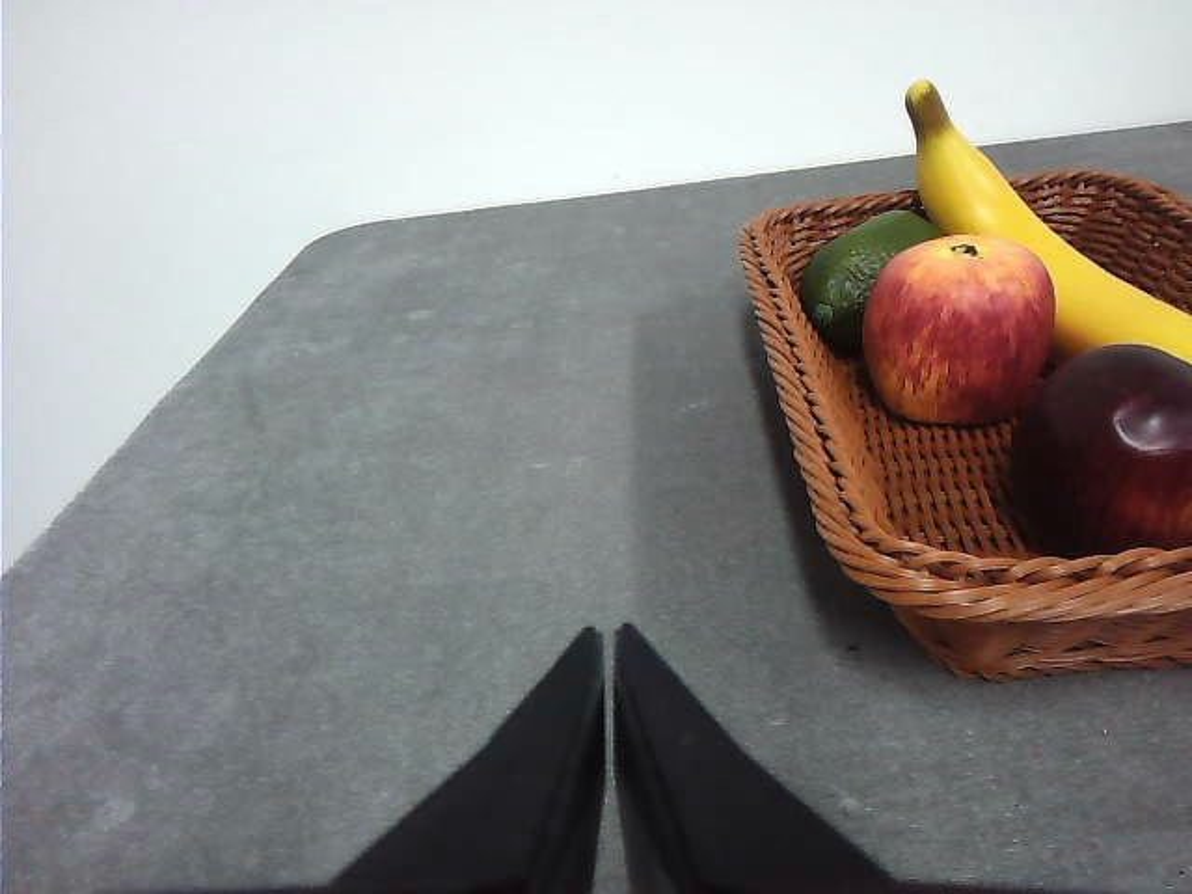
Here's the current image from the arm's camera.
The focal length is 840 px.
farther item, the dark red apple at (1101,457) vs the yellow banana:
The yellow banana.
